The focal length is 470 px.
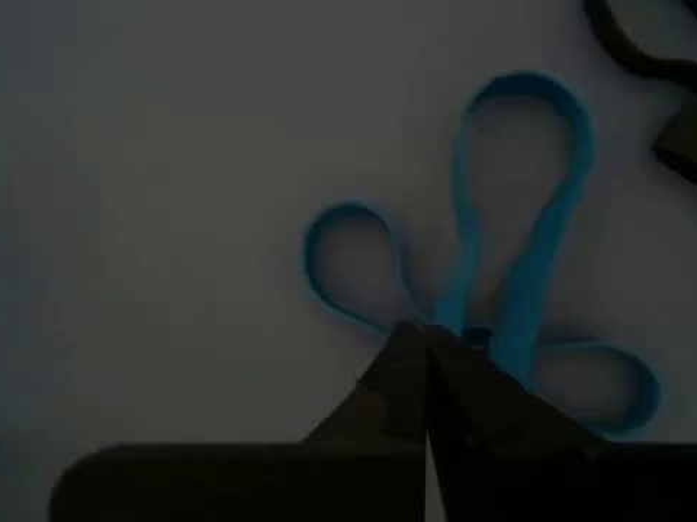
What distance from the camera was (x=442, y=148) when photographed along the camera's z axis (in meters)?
0.19

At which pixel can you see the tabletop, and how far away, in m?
[132, 173], 0.217 m

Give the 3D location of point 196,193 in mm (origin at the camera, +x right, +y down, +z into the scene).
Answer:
(-66, -30, 211)

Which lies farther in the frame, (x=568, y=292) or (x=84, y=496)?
(x=568, y=292)

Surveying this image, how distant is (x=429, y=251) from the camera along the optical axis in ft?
0.63

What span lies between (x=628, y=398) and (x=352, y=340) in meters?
0.11

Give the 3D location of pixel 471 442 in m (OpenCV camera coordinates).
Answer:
(0.017, 0.026, 0.065)

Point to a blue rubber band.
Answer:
[517,218]

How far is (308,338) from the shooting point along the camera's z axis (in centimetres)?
20.1

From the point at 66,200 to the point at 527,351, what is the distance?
21.1 centimetres

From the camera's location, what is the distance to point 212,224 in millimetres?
210

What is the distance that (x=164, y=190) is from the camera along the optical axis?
214 mm

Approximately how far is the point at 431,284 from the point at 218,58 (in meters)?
0.14

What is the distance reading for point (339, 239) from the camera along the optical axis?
19.8 cm

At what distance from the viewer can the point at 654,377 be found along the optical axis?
164 millimetres

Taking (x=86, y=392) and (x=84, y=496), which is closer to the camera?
(x=84, y=496)

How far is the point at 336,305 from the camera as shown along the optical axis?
0.20m

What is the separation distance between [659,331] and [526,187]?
7.7 centimetres

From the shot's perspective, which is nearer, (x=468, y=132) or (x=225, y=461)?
(x=225, y=461)
